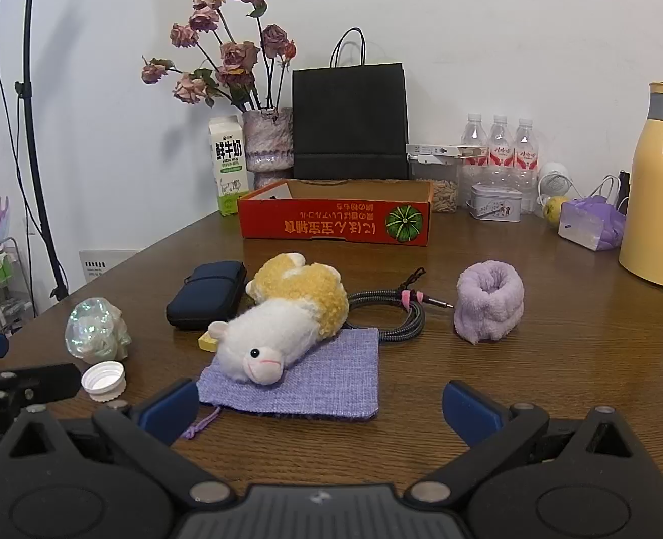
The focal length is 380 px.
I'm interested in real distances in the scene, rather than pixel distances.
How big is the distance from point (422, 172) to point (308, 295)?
58.4cm

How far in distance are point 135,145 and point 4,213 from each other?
1.050 m

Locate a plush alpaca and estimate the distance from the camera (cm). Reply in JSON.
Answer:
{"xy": [285, 318], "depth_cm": 27.5}

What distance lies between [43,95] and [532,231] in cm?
169.4

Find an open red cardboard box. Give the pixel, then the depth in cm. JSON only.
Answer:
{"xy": [336, 222], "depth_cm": 60.4}

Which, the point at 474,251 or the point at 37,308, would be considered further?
the point at 37,308

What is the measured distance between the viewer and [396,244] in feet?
1.943

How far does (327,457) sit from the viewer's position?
216 millimetres

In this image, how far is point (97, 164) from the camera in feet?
3.583

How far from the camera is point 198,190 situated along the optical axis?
1.039m

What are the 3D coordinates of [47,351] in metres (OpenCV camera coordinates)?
(-0.326, 0.088, 0.332)

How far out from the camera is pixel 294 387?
26.3cm

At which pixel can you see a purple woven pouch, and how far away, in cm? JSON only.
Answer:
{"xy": [321, 384], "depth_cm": 26.6}

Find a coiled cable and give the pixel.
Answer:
(392,313)

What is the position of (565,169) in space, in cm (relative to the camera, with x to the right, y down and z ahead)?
(53.8, -23.7, 72.2)

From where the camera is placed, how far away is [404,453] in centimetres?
21.5

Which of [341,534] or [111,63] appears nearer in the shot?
[341,534]

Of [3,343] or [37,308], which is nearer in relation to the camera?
[3,343]

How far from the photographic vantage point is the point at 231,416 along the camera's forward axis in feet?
0.829

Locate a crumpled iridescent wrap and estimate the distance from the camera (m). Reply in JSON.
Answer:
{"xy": [96, 331], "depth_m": 0.284}

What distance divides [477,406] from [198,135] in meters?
1.061

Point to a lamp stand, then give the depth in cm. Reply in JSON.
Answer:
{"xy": [31, 132], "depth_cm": 67.9}

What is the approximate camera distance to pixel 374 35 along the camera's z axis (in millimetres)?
773
